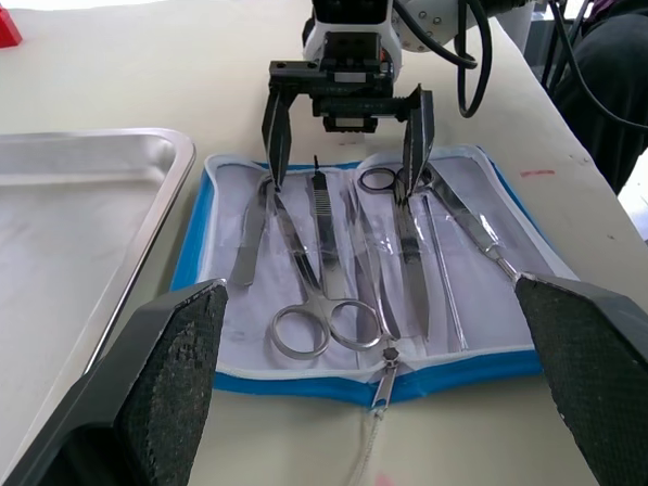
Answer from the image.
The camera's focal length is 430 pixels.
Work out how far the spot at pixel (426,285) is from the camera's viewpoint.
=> about 192 millimetres
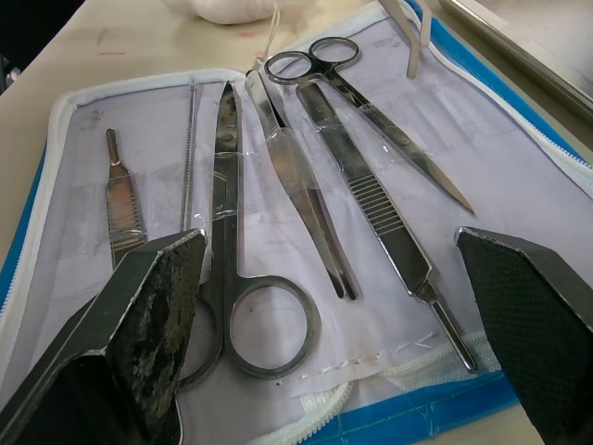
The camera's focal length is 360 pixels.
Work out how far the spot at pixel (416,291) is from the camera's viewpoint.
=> about 94 millimetres
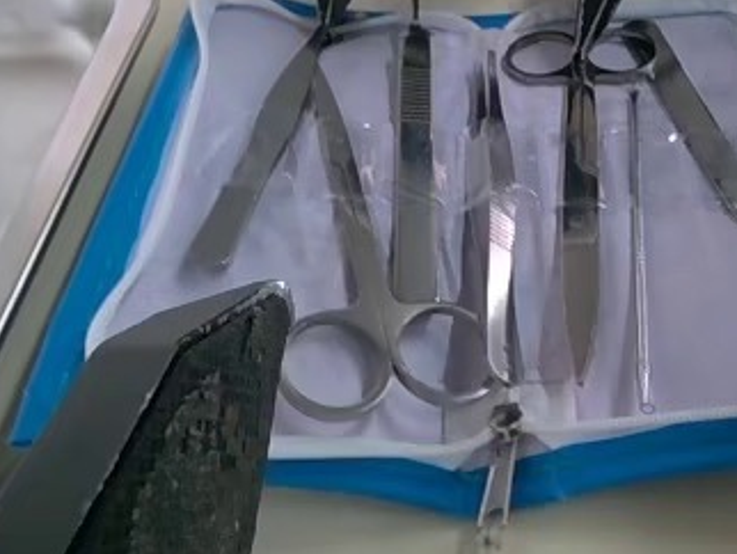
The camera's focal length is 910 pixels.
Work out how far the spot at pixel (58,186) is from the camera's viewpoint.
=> about 222 millimetres
